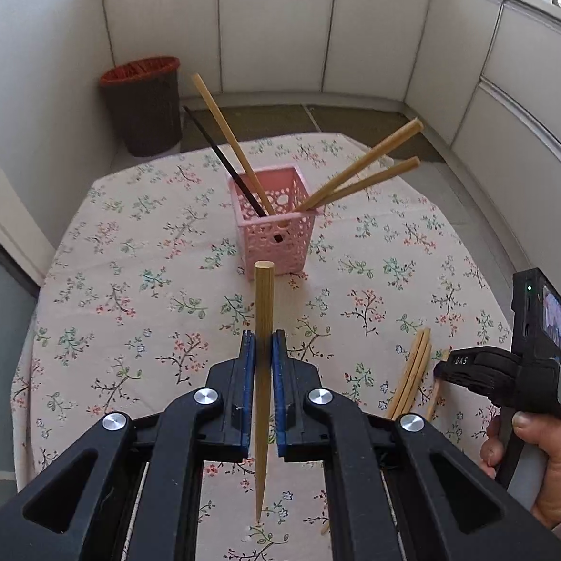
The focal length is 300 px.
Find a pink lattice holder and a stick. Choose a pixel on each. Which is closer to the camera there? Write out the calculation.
Pink lattice holder: at (285, 185), depth ≈ 31.0 cm
Stick: at (264, 269), depth ≈ 10.7 cm
Comparison: 10.7 < 31.0
Closer: stick
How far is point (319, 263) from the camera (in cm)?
34.9
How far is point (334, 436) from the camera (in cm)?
6.1
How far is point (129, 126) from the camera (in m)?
0.784
